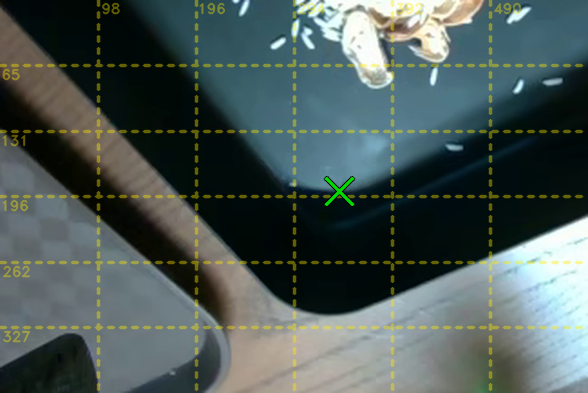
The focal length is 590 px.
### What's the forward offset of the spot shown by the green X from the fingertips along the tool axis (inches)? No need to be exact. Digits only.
5

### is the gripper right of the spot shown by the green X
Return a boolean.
True

